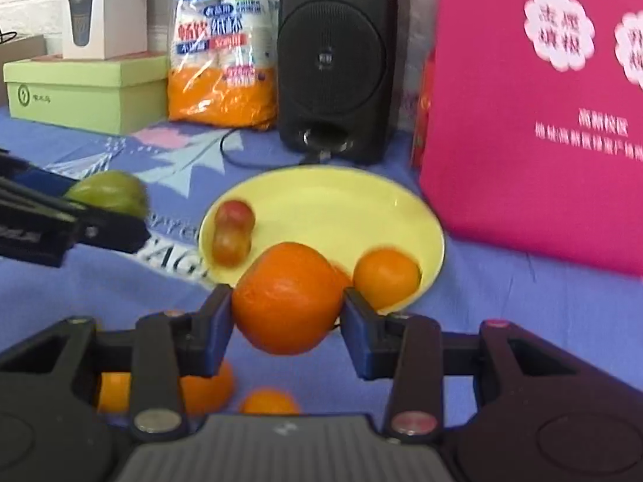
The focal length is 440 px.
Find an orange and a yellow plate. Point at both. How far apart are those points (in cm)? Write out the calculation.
Orange: pixel (288, 298), depth ≈ 12.4 cm
Yellow plate: pixel (337, 211), depth ≈ 38.3 cm
Gap across the image ≈ 4.8 cm
Depth gap = 38.3 − 12.4 = 25.9 cm
Total distance = √(gap across the image² + depth gap²) = √(4.8² + 25.9²) = 26.3 cm
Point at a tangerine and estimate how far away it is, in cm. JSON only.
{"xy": [265, 401], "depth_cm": 19.4}
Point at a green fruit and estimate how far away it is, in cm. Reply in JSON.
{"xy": [111, 189], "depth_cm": 21.1}
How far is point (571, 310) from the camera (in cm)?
26.2
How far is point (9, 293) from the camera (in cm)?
28.1
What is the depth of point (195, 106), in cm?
54.6
